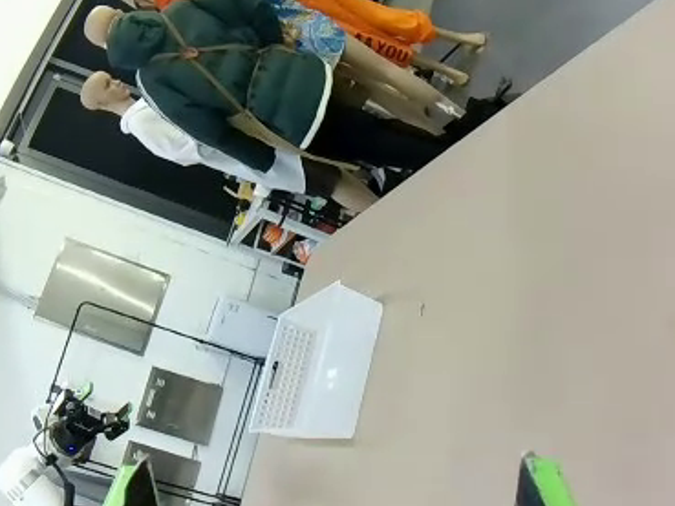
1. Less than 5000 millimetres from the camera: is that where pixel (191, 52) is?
Yes
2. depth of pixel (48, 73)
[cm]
I'd say 436.0 centimetres.
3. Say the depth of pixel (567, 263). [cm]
Roughly 55.6 centimetres from the viewpoint.
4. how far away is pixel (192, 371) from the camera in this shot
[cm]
Looks like 427.0 centimetres.
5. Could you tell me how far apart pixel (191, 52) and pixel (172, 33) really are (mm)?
They're about 91 millimetres apart.
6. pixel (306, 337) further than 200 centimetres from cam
No
